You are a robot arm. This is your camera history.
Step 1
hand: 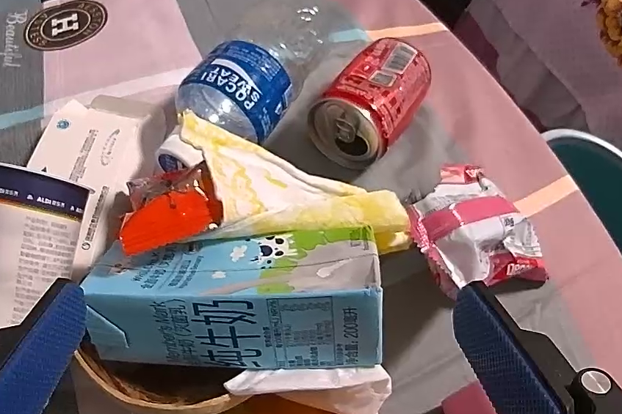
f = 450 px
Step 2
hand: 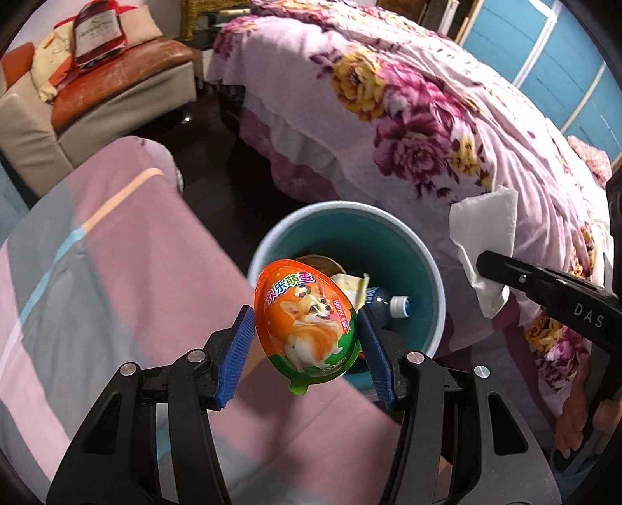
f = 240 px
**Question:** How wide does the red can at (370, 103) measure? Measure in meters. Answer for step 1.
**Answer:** Around 0.055 m.

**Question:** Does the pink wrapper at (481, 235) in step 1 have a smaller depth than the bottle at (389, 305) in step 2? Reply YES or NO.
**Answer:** YES.

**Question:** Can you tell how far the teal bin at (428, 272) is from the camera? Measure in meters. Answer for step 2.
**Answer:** Around 0.276 m.

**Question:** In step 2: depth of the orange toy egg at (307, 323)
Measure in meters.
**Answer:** Around 0.104 m.

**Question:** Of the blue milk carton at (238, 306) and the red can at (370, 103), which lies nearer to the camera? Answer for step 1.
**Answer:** The blue milk carton.

